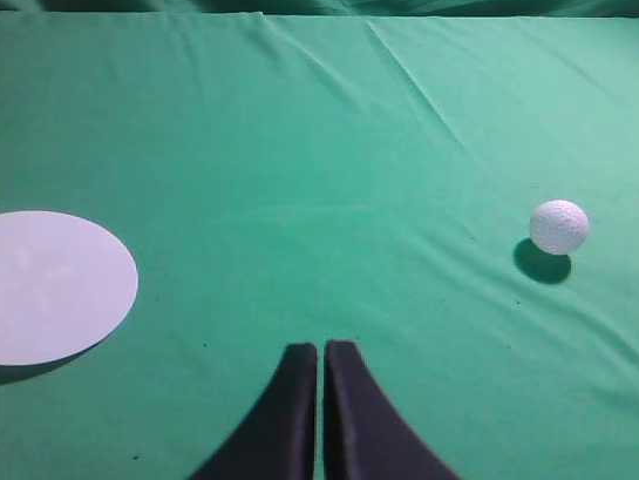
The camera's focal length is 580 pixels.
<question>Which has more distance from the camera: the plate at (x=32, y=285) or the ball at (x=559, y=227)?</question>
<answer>The ball is farther.</answer>
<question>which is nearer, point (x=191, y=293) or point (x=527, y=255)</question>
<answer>Point (x=191, y=293), by the look of it.</answer>
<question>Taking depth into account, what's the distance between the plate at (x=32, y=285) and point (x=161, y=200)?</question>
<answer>It comes to 11.3 cm.</answer>
